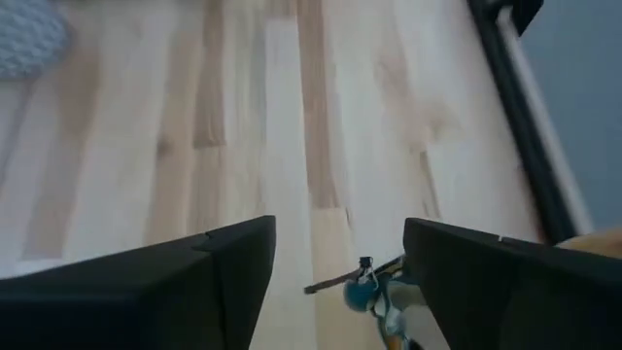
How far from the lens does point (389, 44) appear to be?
0.402 metres

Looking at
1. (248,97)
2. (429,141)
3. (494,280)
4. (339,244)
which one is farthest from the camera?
(248,97)

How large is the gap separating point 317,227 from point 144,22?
0.381 m

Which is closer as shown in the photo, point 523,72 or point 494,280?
point 494,280

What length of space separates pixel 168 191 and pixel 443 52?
1.208 ft

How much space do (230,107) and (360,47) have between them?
0.181 meters

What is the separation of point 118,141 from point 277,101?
7.72 inches

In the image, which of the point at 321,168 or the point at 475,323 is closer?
the point at 475,323

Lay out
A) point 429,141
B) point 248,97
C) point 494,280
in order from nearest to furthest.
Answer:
point 494,280 < point 429,141 < point 248,97

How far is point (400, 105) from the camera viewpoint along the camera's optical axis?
0.368 metres

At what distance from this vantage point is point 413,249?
10.0 centimetres

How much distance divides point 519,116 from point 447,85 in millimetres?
84

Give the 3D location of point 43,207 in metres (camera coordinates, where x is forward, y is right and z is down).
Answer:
(0.348, -0.299, 0.036)

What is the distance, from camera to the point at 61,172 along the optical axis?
1.191 ft

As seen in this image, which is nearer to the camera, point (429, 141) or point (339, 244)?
point (339, 244)

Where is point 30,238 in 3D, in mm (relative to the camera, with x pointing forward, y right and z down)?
(336, -302, 68)

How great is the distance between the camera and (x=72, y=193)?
35.2 centimetres

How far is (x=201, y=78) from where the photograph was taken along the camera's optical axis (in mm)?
400

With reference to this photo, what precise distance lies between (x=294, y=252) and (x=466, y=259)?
0.828 feet

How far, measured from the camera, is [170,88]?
39.7 centimetres

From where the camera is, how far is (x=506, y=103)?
13.92 inches

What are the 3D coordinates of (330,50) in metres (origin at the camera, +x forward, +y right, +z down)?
(0.404, 0.026, -0.160)

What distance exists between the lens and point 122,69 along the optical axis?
413mm
